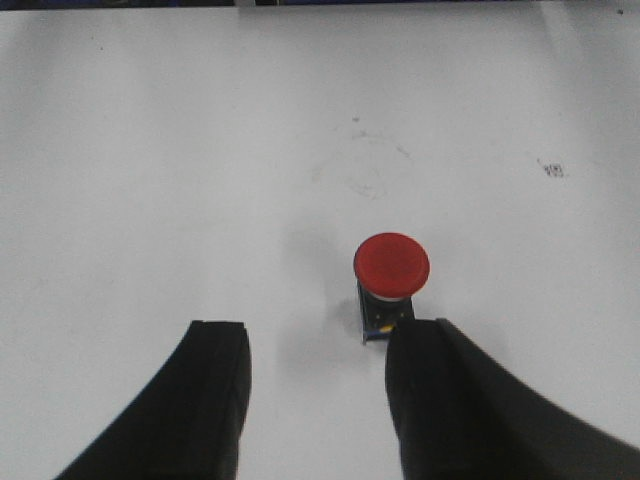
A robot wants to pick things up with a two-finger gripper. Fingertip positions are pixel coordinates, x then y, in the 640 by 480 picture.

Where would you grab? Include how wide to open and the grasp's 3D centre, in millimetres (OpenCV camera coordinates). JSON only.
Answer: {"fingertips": [[332, 276], [441, 302]], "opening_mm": 61, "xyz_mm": [37, 36, 273]}

